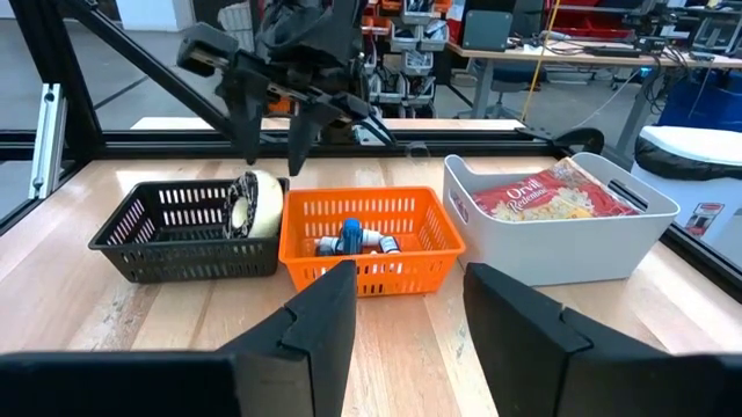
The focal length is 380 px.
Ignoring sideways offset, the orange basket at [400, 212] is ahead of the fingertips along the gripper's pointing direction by 0.279 m.
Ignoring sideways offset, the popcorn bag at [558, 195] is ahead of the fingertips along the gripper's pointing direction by 0.276 m.
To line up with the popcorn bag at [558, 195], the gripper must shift right.
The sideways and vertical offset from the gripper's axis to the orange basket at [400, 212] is 0.018 m right and 0.087 m down.
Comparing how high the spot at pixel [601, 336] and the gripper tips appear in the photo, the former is lower.
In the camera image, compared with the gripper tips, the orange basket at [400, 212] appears higher.
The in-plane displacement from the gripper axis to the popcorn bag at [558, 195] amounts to 0.183 m right and 0.067 m down.
